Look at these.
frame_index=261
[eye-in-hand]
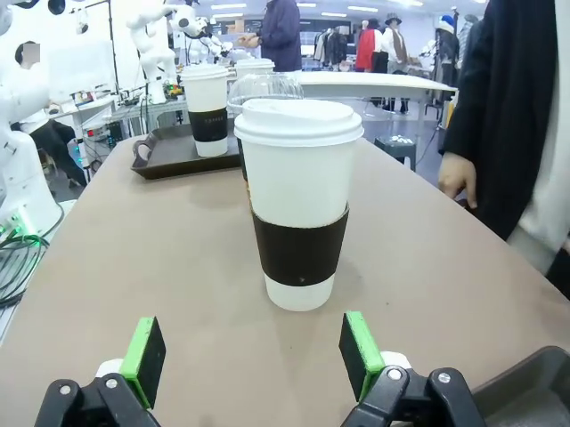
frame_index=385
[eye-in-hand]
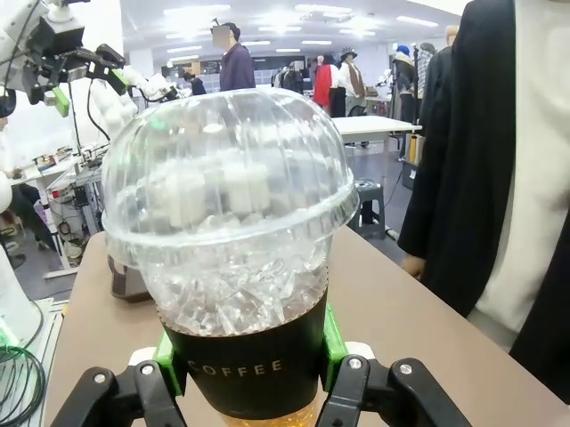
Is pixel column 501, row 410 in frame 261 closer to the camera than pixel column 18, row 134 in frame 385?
Yes.
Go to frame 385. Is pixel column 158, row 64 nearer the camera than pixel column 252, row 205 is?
No.
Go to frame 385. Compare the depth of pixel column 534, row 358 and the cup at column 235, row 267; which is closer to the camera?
The cup at column 235, row 267.
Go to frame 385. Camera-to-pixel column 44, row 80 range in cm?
29.4cm.
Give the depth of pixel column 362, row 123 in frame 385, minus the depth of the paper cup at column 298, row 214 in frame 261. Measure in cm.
190.9cm.
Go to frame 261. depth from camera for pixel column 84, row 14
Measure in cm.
181.8cm.
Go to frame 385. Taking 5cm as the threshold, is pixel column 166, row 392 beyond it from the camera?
Yes.
